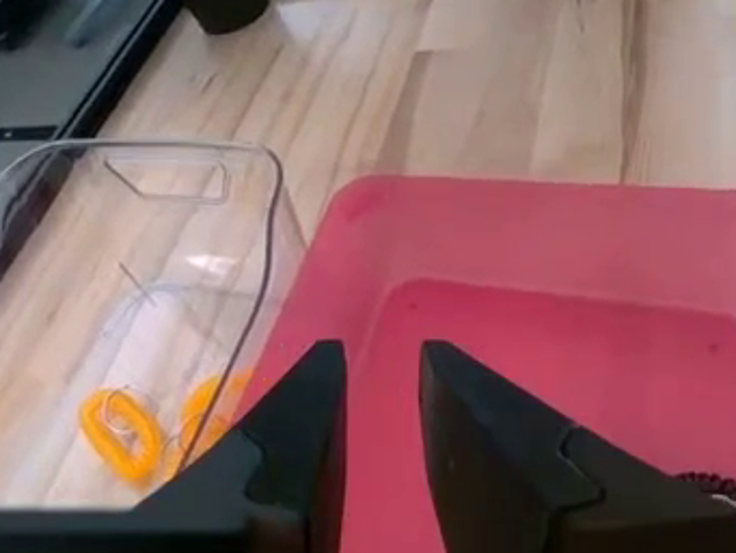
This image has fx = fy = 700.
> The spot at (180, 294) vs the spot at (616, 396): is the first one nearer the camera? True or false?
False.
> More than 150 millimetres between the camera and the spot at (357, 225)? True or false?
True.
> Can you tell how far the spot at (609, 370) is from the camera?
309 millimetres or so.
